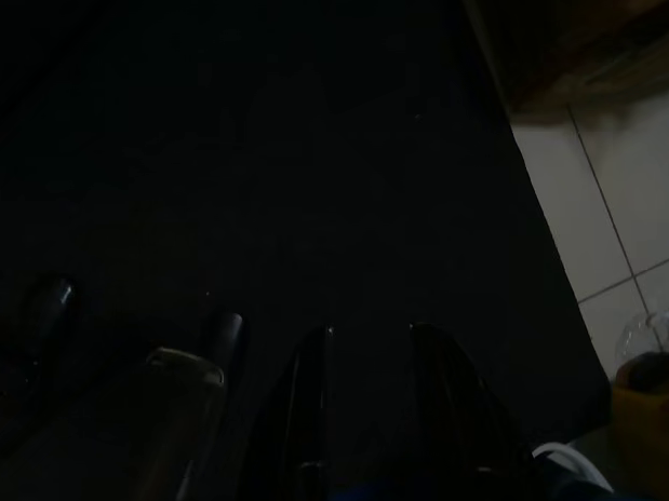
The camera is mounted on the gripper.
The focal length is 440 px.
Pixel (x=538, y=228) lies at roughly 0.68 m from the camera.
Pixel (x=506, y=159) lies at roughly 0.68 m from the camera.
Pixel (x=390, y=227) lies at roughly 0.62 m from the camera.
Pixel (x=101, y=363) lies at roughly 0.55 m from the camera.
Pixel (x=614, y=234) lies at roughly 0.70 m from the camera.
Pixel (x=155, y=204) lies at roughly 0.57 m from the camera.
